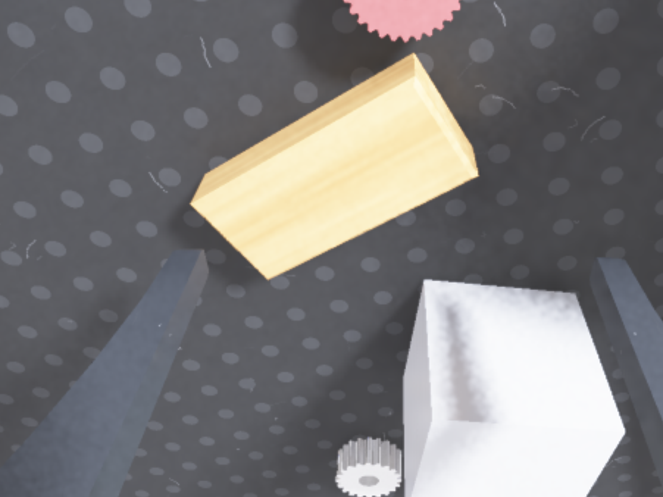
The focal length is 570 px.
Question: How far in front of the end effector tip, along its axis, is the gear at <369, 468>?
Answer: 2.7cm

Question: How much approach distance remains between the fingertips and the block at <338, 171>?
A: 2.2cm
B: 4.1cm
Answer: A

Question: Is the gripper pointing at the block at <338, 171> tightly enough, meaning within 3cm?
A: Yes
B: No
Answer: A

